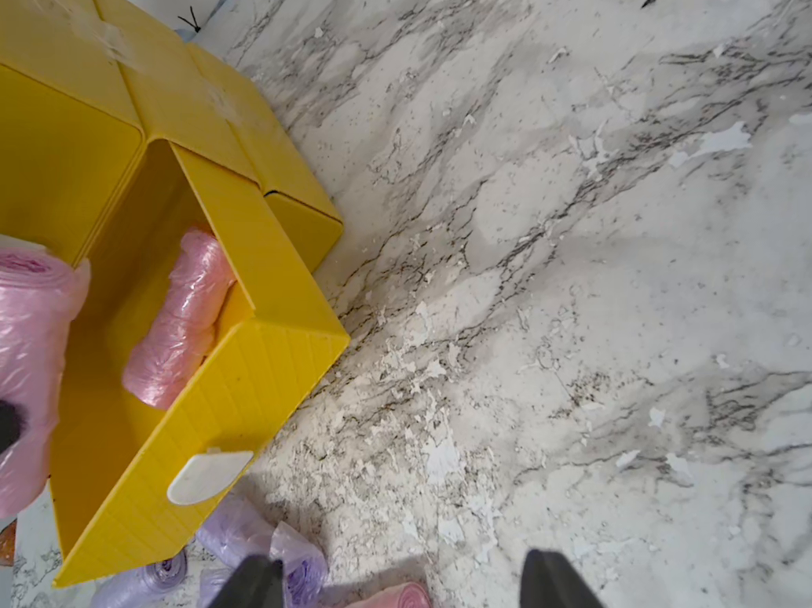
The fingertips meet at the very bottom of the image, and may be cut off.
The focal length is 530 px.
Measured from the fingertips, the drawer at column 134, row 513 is 0.213 meters away.
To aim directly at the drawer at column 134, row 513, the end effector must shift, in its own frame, down.
